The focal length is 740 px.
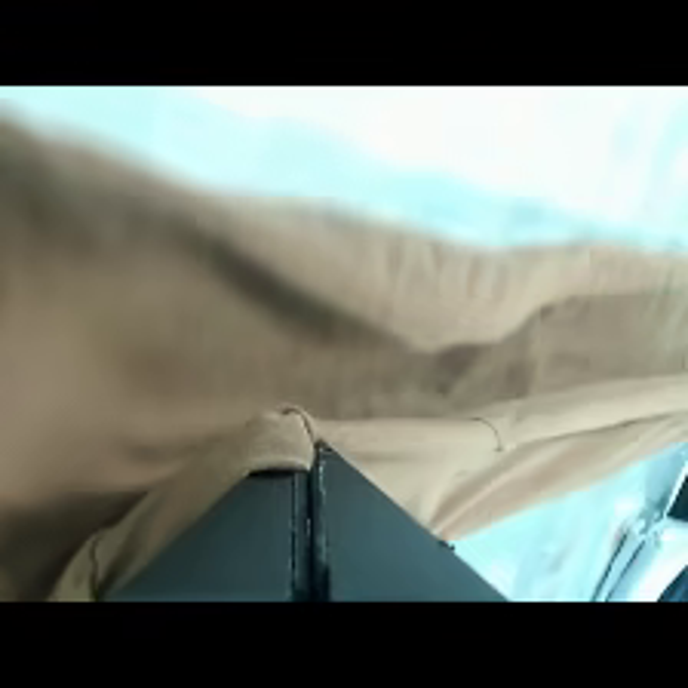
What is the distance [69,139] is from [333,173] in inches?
3.82

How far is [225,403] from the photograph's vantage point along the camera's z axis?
0.856 feet

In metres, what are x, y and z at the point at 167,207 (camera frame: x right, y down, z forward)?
(-0.043, -0.042, 0.210)

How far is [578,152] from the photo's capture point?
371 mm

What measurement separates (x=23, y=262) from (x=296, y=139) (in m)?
0.094

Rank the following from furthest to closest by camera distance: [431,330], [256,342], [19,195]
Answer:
[431,330], [256,342], [19,195]

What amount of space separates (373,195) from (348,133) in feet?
0.096

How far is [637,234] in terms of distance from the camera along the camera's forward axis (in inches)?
18.48

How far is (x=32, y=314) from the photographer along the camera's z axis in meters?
0.194

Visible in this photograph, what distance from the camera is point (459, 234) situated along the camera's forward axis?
32.5 centimetres

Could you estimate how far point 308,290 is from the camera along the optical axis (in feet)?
0.880

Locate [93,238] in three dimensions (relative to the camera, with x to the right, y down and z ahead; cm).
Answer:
(-6.1, -3.2, 19.8)

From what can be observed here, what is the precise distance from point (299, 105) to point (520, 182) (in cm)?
15.2

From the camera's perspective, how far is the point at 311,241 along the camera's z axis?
259mm

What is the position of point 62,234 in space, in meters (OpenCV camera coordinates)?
(-0.067, -0.031, 0.191)

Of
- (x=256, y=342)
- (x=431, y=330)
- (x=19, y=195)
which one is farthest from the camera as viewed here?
(x=431, y=330)

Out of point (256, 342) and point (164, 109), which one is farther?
point (256, 342)

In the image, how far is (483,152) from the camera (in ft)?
1.021

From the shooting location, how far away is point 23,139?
0.174 meters

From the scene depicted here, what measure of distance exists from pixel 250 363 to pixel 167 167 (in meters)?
0.082

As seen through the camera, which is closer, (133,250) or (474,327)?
(133,250)

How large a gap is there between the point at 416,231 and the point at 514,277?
3.87 inches

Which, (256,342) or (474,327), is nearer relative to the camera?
(256,342)
